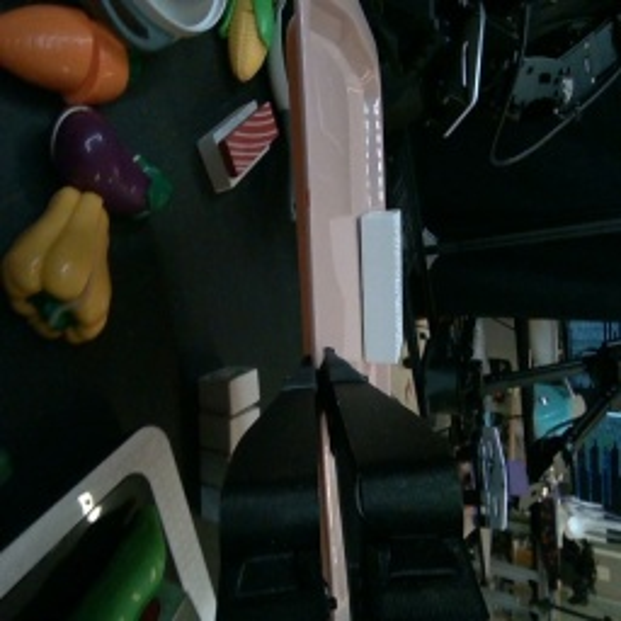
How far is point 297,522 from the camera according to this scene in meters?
0.070

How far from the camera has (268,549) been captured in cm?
6.9

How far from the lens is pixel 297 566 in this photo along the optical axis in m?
0.069
